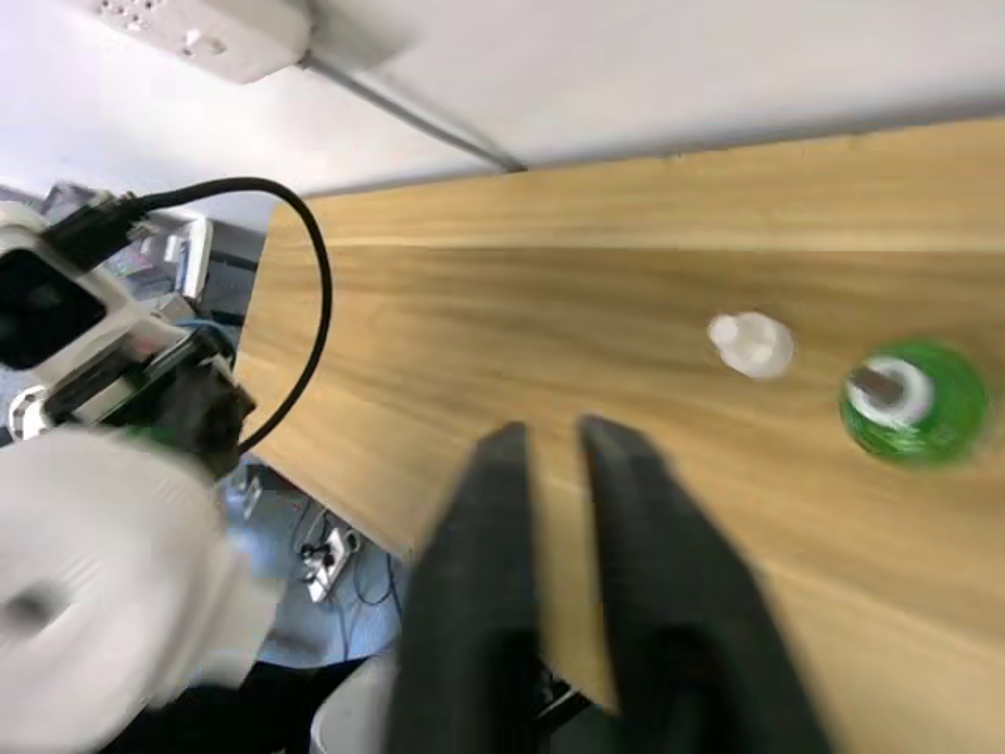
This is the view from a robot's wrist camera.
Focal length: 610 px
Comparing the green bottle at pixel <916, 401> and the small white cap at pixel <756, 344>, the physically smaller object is the small white cap.
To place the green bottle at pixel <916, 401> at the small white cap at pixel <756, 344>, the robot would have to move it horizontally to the left in the image.
